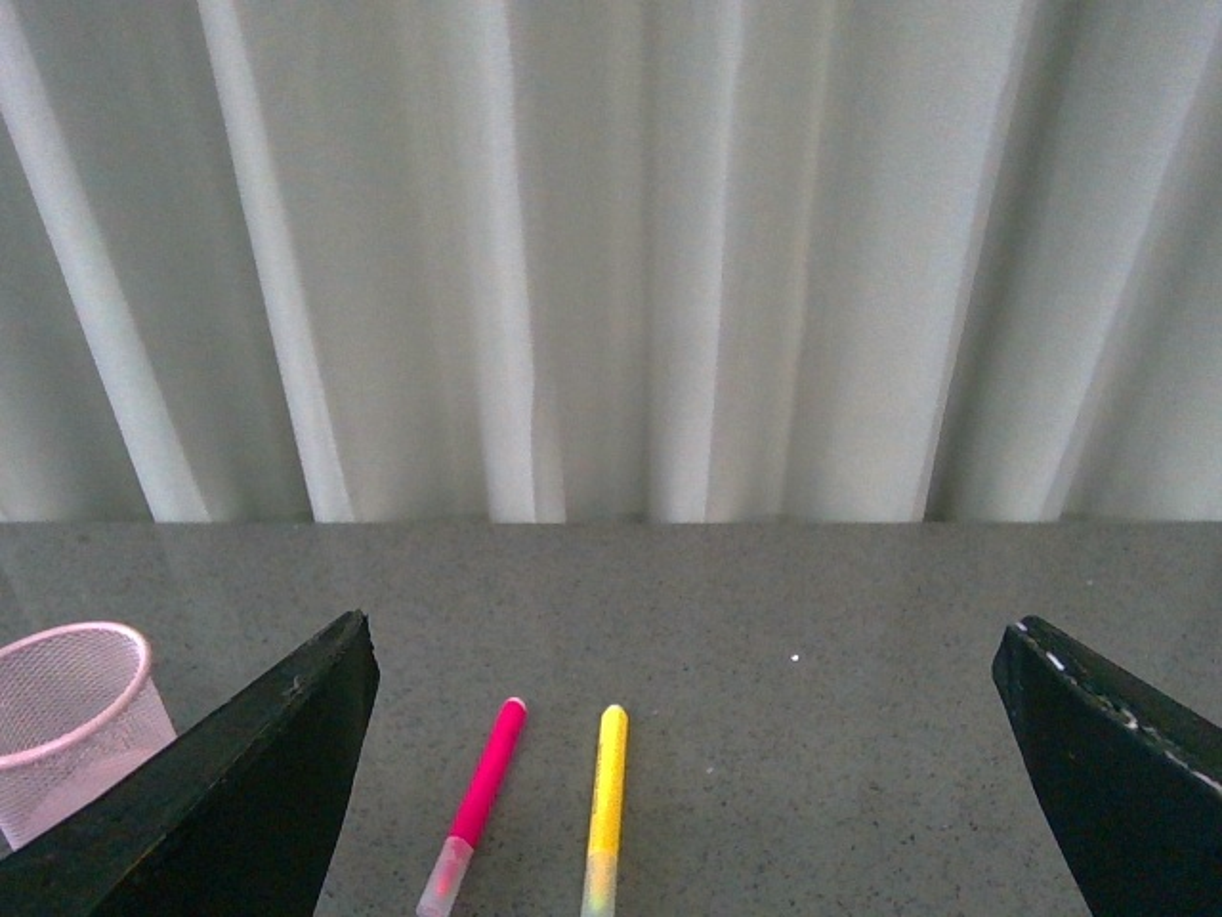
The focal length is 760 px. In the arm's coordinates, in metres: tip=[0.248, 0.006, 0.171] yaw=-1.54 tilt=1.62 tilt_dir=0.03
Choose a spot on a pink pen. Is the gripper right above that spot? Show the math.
Pink pen: at (440, 887)
Spot straight below the gripper: below the image
Gap right in the image ≈ -0.097 m
Gap up in the image ≈ 0.148 m
Image right, in the arm's axes = (cos(yaw), sin(yaw)) = (cos(-1.54), sin(-1.54)) = (0.031, -1.000)
Image up, in the arm's axes = (-sin(yaw), cos(yaw)) = (1.000, 0.031)
Move = gap right × image right + gap up × image up = -0.097 × (0.031, -1.000) + 0.148 × (1.000, 0.031) = (0.145, 0.102) m
Goal = tip + move = (0.248, 0.006) + (0.145, 0.102) = (0.393, 0.108) m
Length of the move = √(0.145² + 0.102²) = 0.177 m
Lined up (within 0.02 m)? 0.177 ≥ 0.02, so no
